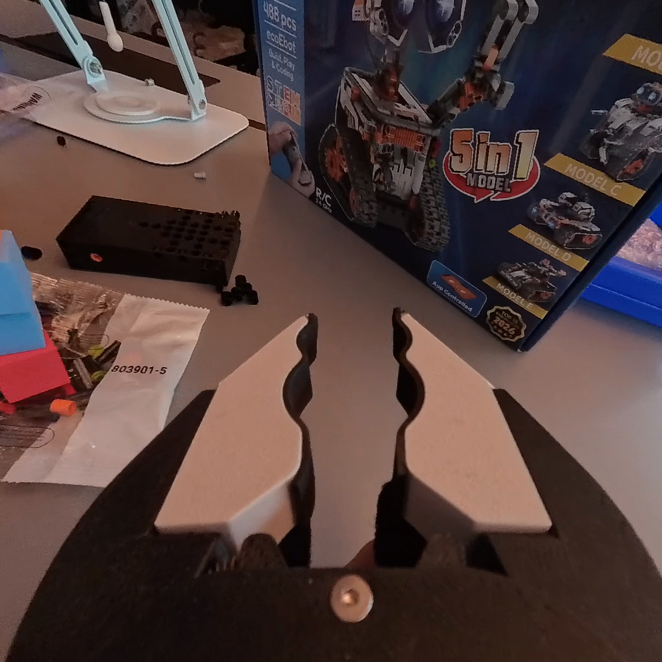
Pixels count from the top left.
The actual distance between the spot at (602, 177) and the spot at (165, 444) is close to 219mm.
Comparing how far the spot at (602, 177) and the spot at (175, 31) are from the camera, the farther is the spot at (175, 31).
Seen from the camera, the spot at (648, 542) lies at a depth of 178mm.
